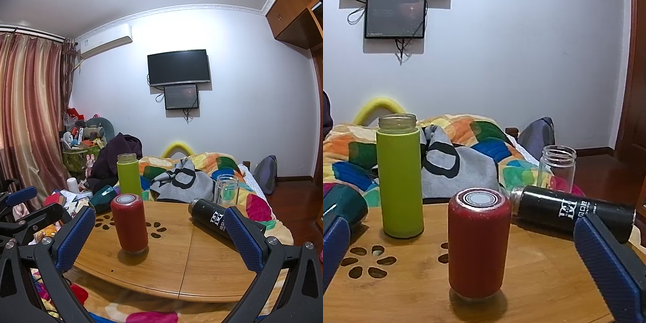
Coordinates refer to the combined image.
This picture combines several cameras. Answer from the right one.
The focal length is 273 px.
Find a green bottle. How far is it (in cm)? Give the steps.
Location: (399, 176)
Endpoints: (378, 177), (421, 175)
Apparent size = √((421 − 378)² + (177 − 175)²) = 43 px
Real size ≈ 6.2 cm
Distance = focal length × real size ÷ apparent size = 273 × 6.2 ÷ 43 = 39.4 cm
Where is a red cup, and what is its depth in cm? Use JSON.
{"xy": [479, 245], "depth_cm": 24.0}
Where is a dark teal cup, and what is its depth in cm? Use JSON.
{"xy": [339, 205], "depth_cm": 36.4}
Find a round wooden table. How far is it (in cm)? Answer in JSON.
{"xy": [418, 322], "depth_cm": 24.0}
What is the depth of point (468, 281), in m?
0.25
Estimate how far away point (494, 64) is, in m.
2.00
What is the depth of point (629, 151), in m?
2.30
